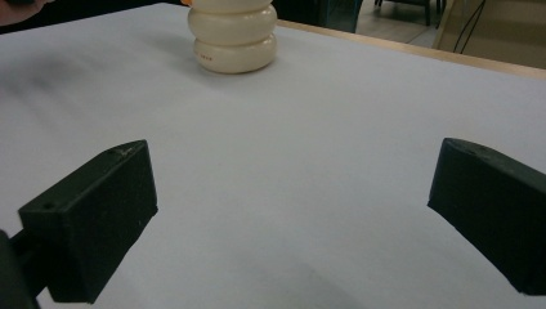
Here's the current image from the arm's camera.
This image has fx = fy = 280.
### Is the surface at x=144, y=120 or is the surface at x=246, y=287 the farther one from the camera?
the surface at x=144, y=120

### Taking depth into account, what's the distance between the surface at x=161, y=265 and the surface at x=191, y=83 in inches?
8.7 inches

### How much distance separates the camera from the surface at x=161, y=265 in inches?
5.7 inches

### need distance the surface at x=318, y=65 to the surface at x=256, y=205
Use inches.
9.2 inches

